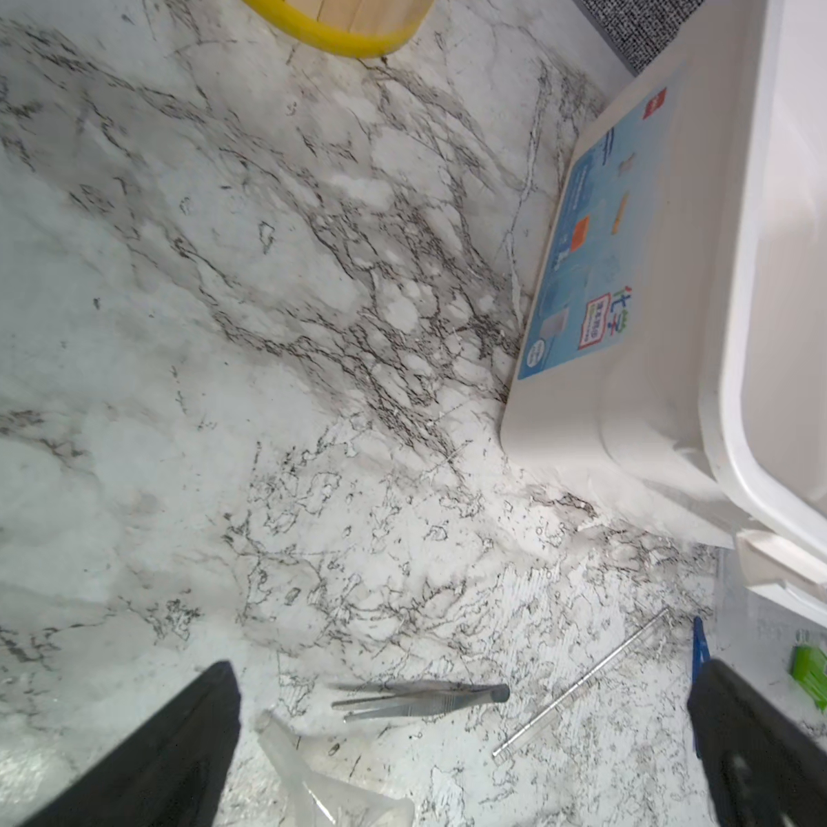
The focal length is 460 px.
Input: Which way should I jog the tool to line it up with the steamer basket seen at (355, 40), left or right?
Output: left
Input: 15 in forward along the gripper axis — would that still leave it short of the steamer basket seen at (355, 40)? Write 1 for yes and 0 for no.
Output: 0
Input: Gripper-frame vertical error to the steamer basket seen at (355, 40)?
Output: up by 6.2 in
